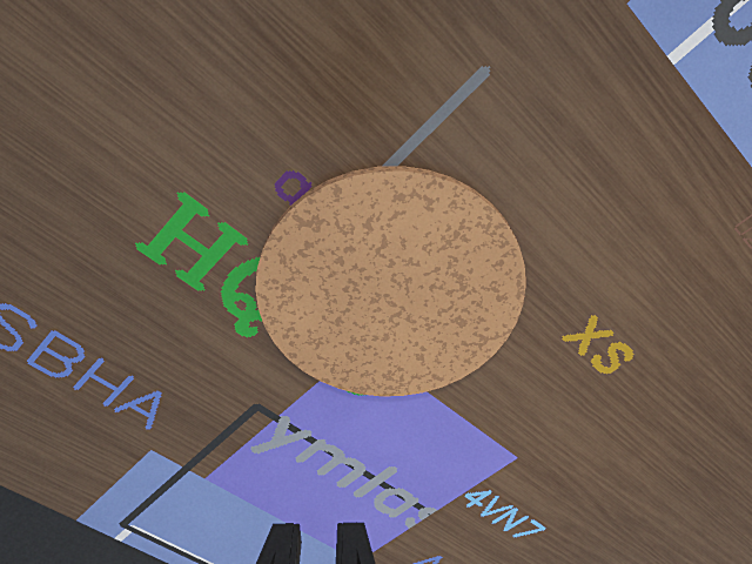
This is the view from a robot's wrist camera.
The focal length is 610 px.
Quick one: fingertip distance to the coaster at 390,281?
Approx. 104 millimeters
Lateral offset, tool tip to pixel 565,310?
Right 81 millimeters
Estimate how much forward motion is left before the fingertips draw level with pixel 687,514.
Approx. 107 millimeters
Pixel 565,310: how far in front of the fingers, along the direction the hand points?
Approx. 106 millimeters
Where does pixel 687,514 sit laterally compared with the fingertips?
Right 158 millimeters
